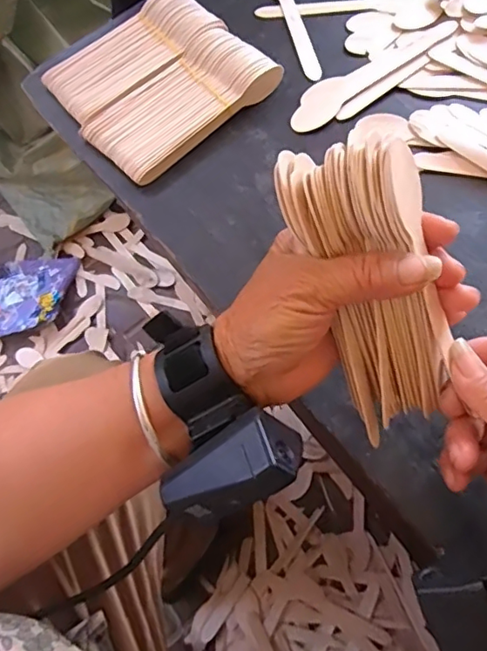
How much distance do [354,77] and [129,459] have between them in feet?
1.219

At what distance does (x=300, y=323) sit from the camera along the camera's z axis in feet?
0.857

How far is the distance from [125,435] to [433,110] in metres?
0.353

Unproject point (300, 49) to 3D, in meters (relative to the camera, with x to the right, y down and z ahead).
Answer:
(0.055, -0.262, 0.482)

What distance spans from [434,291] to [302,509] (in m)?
0.587

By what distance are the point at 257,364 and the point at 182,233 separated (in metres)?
0.193

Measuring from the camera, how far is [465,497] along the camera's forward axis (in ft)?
1.124

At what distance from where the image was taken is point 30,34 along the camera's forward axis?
2.654 ft

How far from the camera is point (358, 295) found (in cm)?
25.6

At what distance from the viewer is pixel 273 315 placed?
0.866ft

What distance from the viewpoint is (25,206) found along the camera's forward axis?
1.008 meters

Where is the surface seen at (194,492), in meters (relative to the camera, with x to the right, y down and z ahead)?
(-0.023, 0.079, 0.278)

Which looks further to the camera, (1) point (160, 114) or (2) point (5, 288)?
(2) point (5, 288)

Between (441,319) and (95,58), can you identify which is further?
(95,58)

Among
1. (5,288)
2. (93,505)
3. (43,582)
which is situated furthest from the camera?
(5,288)

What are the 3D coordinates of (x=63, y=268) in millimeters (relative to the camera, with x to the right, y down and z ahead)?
(-317, -104, 964)

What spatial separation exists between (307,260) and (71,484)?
171 millimetres

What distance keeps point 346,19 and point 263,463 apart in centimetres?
44.1

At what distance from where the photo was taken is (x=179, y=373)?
11.26 inches

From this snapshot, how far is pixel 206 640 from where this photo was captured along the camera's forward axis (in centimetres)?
76.3

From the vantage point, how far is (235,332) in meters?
0.279

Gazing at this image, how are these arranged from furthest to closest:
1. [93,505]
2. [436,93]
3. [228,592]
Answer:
[228,592], [436,93], [93,505]

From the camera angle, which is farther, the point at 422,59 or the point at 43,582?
the point at 422,59
